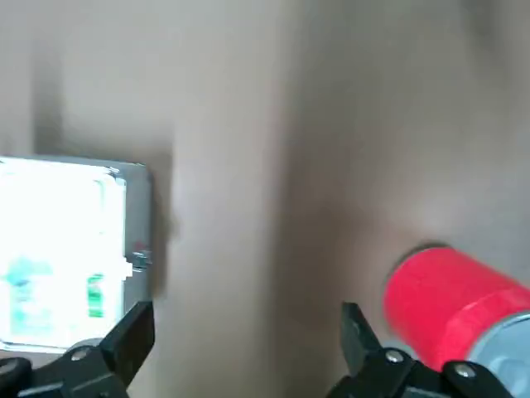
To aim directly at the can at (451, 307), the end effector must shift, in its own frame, down.
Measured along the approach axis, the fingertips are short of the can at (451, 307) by 9.6 inches.
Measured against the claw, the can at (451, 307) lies right.
